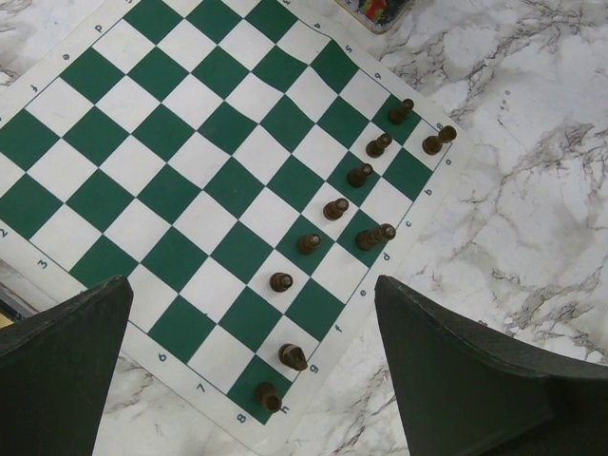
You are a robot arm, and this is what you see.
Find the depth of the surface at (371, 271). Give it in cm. 35 centimeters
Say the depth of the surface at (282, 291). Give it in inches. 13 inches
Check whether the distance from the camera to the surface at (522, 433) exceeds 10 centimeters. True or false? False
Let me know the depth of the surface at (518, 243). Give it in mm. 394 millimeters
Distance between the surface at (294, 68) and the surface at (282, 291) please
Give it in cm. 20 centimeters
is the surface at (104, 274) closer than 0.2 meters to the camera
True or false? False
